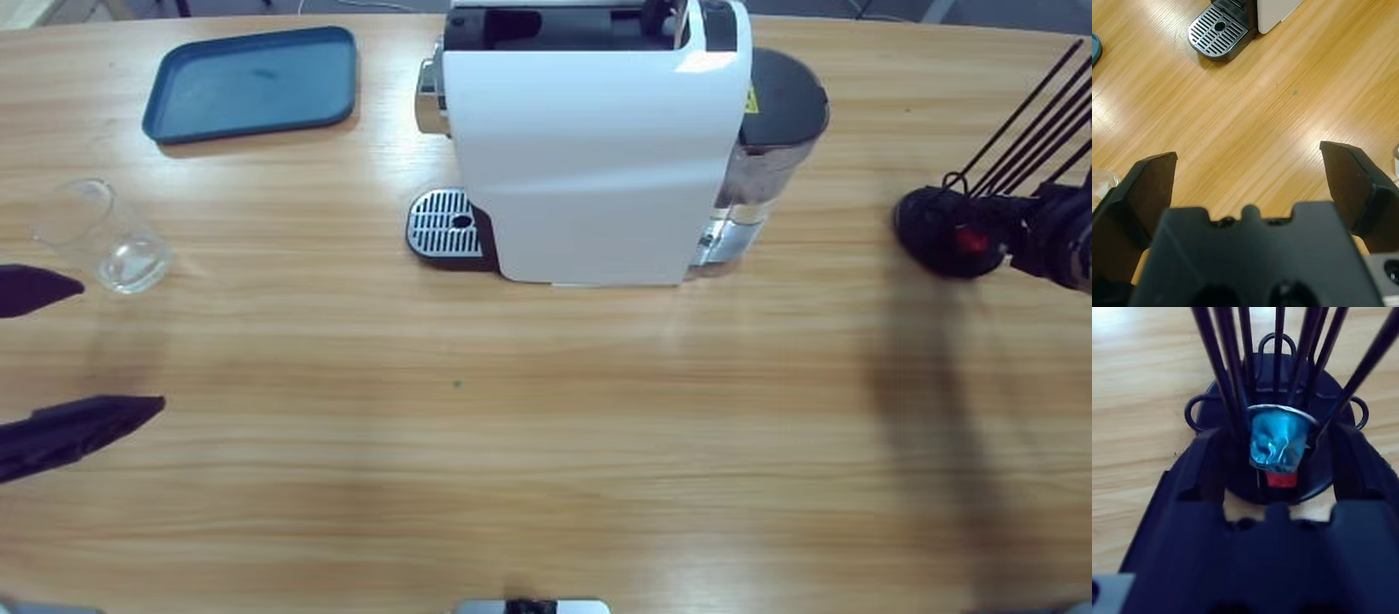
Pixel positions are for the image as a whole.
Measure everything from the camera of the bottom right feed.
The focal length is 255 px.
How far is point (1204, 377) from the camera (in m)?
0.191
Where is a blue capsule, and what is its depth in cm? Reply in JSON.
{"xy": [1278, 438], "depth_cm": 10.6}
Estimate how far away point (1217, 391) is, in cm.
17.3
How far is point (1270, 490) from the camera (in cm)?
15.8
